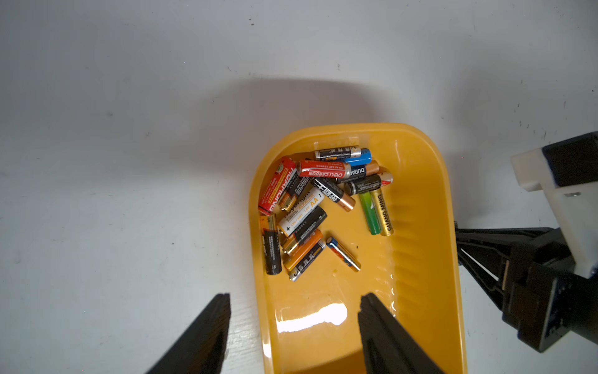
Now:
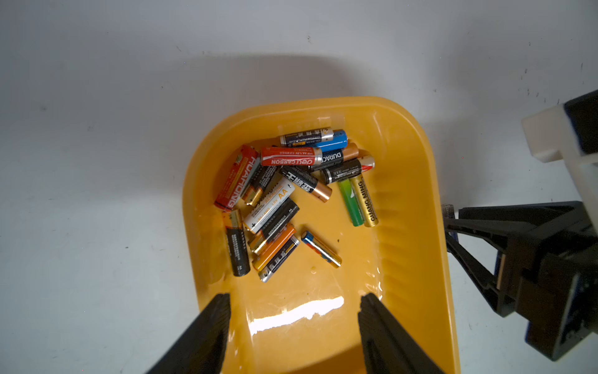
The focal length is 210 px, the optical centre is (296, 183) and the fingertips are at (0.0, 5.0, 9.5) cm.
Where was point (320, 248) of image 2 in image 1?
[342, 253]
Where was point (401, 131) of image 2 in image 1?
[418, 152]
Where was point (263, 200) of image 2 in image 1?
[296, 207]
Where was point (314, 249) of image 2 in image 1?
[337, 253]
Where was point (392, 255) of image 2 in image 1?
[404, 262]
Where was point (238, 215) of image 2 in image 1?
[274, 219]
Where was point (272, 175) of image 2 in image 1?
[305, 184]
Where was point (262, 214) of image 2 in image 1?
[296, 219]
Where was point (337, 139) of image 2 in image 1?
[363, 156]
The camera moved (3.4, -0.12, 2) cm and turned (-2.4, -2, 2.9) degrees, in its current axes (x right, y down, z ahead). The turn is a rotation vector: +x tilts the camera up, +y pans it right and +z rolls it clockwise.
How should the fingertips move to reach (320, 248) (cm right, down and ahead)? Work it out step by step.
Match in image 1: (342, 253)
Lens distortion: small
With the camera's turn undone = (342, 253) rotated by (2.4, 2, -2.9) degrees = (352, 241)
Parallax in x = 352 - 320 = 32 px
Pixels from centre = 352 - 296 = 56 px
Depth = (focal length · move right - pixels from centre · move ahead) / parallax = (210 · 3.4 - 56 · 2) / 32 = (714 - 112) / 32 = 602 / 32 = 18.8 cm
Right of the camera ≈ 2.1 cm
Down from the camera ≈ 5.5 cm
From the fingertips = (right, down, depth) - fingertips = (2.1, 5.5, 18.8) - (0.0, 5.0, 9.5) = (2.1, 0.5, 9.3) cm
Between the fingers? no
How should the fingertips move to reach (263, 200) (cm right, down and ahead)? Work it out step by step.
Match in image 1: (296, 207)
Lens distortion: small
With the camera's turn undone = (296, 207) rotated by (2.4, 2, -2.9) degrees = (304, 198)
Parallax in x = 304 - 263 = 41 px
Pixels from centre = 304 - 296 = 8 px
Depth = (focal length · move right - pixels from centre · move ahead) / parallax = (210 · 3.4 - 8 · 2) / 41 = (714 - 16) / 41 = 698 / 41 = 17.0 cm
Right of the camera = (x - centre x) · depth / focal length = (263 - 296) · 17.0 / 210 = -2.7 cm
Down from the camera = (y - centre y) · depth / focal length = (200 - 183) · 17.0 / 210 = 1.4 cm
From the fingertips = (right, down, depth) - fingertips = (-2.7, 1.4, 17.0) - (0.0, 5.0, 9.5) = (-2.7, -3.6, 7.5) cm
Between the fingers? no
